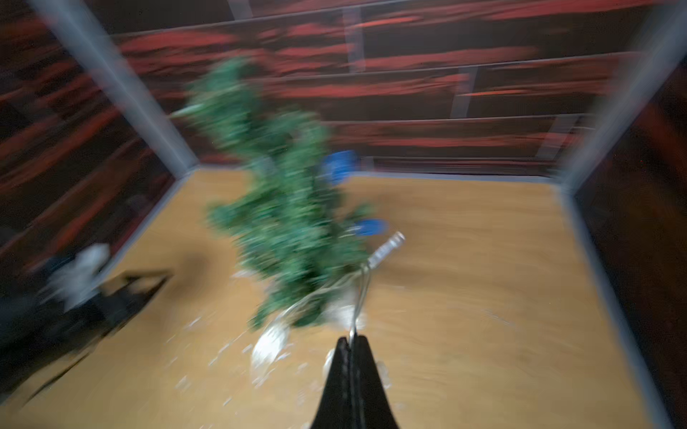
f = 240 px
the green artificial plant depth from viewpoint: 23.9 cm
